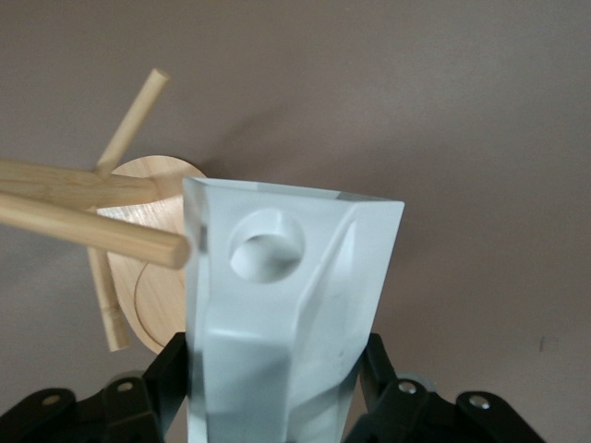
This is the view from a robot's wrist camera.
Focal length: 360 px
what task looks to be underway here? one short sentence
The gripper seems to be moving a pale, tapered object near a wooden peg stand, maybe to hang it there.

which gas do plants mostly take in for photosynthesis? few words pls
Carbon dioxide

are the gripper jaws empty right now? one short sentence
No, there's an object between them.

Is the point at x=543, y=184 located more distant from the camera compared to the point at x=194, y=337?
yes

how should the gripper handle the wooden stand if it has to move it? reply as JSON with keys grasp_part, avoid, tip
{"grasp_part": "central post", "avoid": "pulling on the side pegs", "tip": "keep it steady so it doesn't swing into other objects"}

